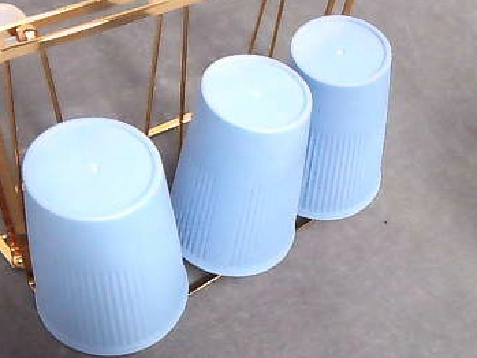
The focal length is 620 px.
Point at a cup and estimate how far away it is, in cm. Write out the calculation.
Location: (111, 284)
Endpoints: (29, 244), (175, 227)
Size in the image = √((175 - 29)² + (244 - 227)²) = 147 px
True size ≈ 6.6 cm
Distance from the camera = focal length · true size / size in the image = 620 · 6.6 / 147 = 27.8 cm
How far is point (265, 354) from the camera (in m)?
0.403
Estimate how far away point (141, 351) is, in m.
0.385
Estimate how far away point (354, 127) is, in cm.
36.0
